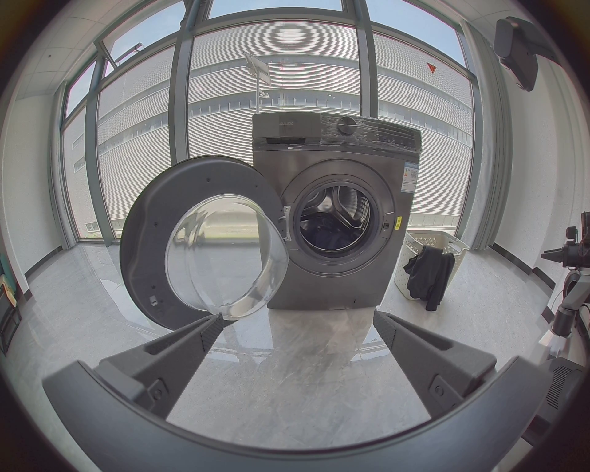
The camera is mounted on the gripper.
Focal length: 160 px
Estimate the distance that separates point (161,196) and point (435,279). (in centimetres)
My estimate is 106.9 centimeters.
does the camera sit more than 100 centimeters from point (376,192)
no
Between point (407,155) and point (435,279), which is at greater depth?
I think point (435,279).
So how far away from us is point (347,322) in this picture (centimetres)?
Close to 68.9 centimeters.
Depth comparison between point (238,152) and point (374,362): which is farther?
That would be point (238,152).
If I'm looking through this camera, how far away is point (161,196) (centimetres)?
22.0 centimeters or so.
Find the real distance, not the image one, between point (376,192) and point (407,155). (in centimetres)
Just about 17.5 centimeters.
